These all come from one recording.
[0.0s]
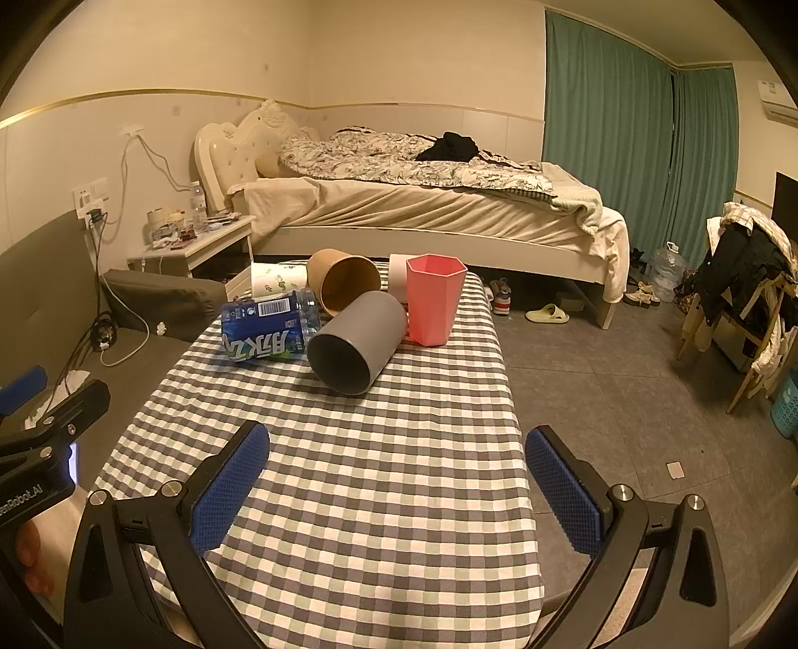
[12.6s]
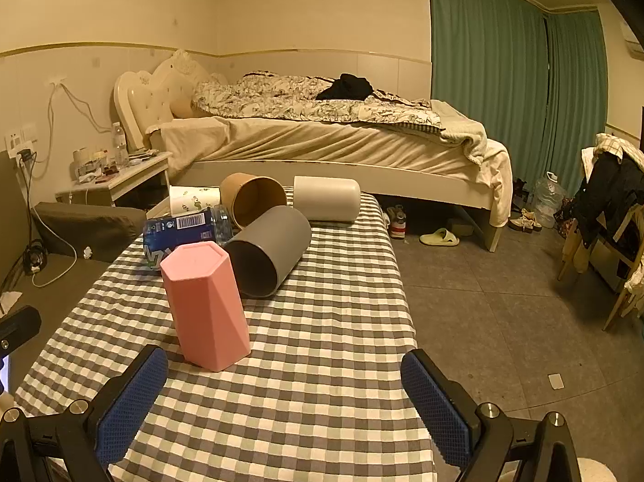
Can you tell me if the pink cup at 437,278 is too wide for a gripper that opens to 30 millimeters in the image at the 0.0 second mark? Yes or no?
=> Yes.
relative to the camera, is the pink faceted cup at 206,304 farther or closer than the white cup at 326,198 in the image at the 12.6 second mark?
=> Closer.
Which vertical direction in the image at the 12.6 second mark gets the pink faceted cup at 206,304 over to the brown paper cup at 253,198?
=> Up.
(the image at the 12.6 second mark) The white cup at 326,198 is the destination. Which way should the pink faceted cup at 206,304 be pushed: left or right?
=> Right.
